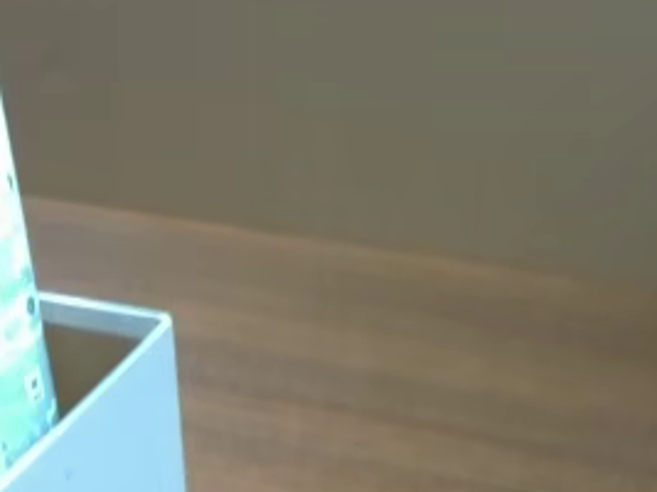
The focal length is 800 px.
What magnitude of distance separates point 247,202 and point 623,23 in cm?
32.2

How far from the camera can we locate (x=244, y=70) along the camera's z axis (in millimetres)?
625

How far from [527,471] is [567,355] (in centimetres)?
12.5

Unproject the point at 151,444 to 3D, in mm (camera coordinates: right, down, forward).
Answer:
(-68, 77, 318)

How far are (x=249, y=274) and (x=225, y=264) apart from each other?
0.027m

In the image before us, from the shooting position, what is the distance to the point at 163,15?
2.062 ft

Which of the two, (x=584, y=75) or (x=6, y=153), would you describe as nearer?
(x=6, y=153)

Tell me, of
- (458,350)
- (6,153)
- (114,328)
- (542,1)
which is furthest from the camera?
(542,1)

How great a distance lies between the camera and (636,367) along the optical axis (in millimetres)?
486

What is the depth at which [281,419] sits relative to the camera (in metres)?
0.435

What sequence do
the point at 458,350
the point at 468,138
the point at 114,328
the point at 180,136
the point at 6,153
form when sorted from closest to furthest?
the point at 6,153, the point at 114,328, the point at 458,350, the point at 468,138, the point at 180,136

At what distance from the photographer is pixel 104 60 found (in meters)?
0.658

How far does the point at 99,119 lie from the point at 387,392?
0.363 m

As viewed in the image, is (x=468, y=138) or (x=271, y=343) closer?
(x=271, y=343)

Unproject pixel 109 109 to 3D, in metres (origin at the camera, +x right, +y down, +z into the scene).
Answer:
(-0.173, -0.109, 0.675)

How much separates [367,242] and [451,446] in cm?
26.3

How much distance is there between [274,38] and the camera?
608mm

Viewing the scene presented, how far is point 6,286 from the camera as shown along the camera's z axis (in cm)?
29.6

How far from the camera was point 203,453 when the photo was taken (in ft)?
1.331

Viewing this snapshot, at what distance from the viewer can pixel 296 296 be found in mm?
569

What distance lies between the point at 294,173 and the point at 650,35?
0.285 meters

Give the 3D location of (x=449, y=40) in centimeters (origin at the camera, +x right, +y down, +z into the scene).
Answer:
(8.7, -14.5, 56.8)
